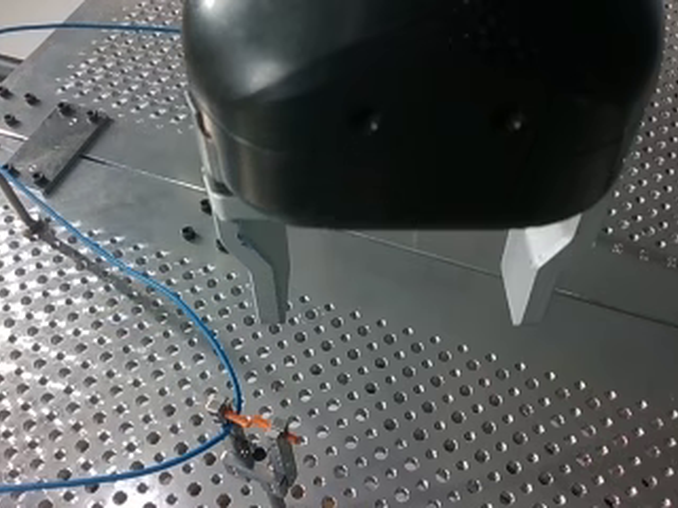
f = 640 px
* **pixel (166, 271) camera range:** 49 cm
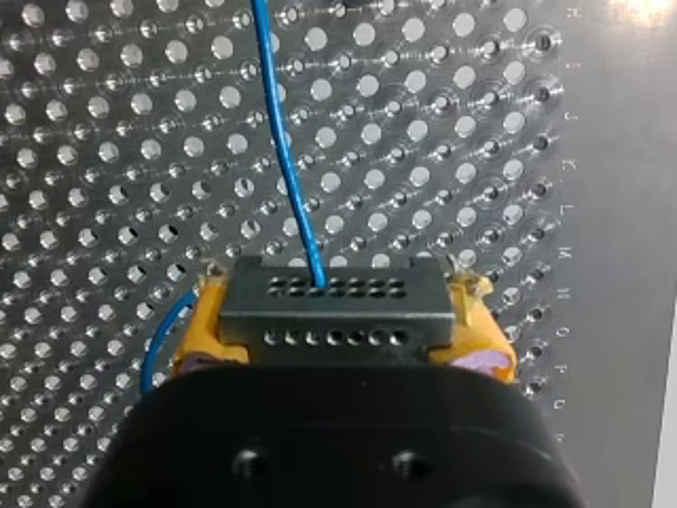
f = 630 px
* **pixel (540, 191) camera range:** 28 cm
